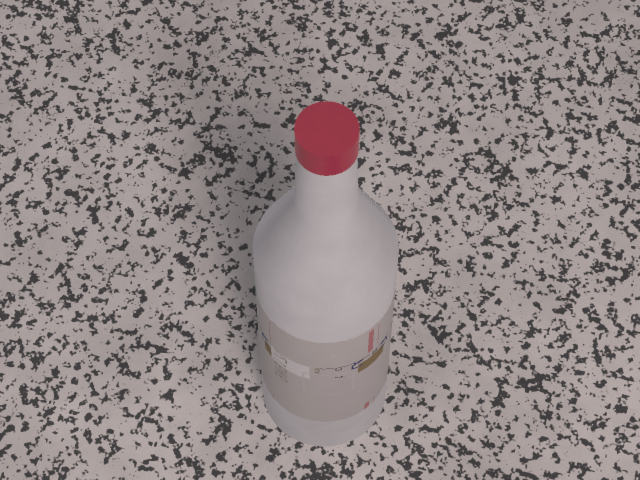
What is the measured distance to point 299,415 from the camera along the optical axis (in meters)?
0.961

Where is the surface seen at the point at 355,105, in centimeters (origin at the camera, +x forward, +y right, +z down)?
(111.4, 2.4, -9.1)

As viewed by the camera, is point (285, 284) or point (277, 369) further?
point (277, 369)

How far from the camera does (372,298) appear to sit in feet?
2.748

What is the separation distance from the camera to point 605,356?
102.6 cm

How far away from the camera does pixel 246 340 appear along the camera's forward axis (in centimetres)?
103.1

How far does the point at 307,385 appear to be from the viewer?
3.012 ft

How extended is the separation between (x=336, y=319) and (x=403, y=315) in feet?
0.668

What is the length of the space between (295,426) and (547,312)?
0.182 meters

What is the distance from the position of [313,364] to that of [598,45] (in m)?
0.375

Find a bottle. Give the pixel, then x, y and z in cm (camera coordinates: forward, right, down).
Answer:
(325, 288), at (82.3, 0.3, 2.4)

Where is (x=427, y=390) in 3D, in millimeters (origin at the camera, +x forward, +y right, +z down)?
(1015, 66, 93)

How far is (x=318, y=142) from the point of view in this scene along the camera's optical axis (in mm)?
747

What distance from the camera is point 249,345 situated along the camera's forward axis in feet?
3.377

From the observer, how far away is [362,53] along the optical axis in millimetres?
1135

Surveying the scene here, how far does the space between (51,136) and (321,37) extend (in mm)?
199

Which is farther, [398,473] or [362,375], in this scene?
[398,473]

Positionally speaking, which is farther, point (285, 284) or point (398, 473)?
point (398, 473)
